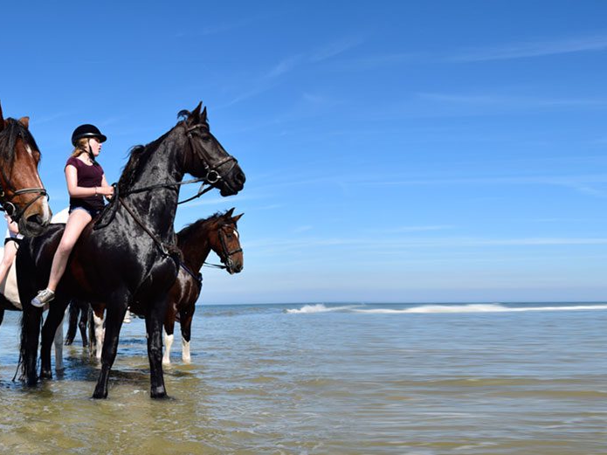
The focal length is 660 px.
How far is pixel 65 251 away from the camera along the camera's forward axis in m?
6.46

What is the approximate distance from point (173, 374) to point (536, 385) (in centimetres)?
457

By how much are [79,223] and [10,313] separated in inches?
1483

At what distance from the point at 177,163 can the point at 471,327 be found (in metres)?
17.5

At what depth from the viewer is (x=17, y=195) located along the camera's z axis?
516cm

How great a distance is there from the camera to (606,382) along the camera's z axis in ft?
25.9

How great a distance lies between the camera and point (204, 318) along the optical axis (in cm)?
3685

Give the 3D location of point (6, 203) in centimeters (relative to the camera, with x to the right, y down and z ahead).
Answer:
(-245, -19, 522)

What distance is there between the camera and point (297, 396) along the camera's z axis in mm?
7121

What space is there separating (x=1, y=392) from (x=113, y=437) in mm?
2947

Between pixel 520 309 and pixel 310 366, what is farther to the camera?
pixel 520 309

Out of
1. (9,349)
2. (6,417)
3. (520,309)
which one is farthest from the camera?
(520,309)

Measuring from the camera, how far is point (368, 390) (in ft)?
24.3

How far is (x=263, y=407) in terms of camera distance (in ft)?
20.6

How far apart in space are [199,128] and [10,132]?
1904 millimetres

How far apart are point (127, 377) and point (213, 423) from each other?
11.5 ft

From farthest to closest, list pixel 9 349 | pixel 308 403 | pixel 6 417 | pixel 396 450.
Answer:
pixel 9 349 > pixel 308 403 > pixel 6 417 > pixel 396 450

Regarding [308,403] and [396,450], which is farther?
[308,403]

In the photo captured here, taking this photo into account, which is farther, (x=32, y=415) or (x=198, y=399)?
(x=198, y=399)

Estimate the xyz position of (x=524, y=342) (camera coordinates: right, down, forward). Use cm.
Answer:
(465, 244, 1446)

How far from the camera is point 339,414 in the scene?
5954 mm

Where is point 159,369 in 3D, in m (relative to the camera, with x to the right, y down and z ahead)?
(-1.47, 1.46, 6.61)

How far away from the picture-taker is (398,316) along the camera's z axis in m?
38.2
